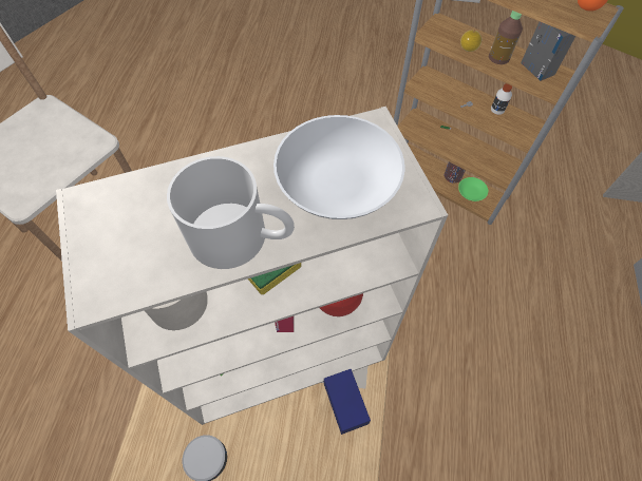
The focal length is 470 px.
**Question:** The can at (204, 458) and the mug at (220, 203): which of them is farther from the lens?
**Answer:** the can

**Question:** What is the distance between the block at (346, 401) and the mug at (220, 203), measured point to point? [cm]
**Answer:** roughly 59.6 cm

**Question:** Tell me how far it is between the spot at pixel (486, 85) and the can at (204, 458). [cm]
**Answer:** roughly 227.1 cm

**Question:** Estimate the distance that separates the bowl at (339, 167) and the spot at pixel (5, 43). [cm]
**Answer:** roughly 155.8 cm

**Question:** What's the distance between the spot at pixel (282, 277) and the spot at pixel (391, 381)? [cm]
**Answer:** roughly 118.6 cm

